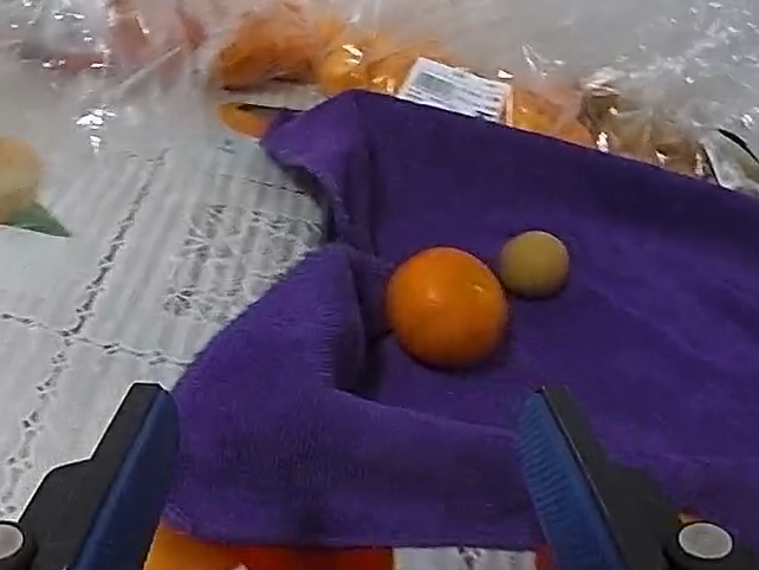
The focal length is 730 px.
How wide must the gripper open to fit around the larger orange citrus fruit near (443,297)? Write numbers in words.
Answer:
Four centimetres.
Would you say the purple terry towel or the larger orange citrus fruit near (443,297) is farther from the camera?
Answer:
The purple terry towel.
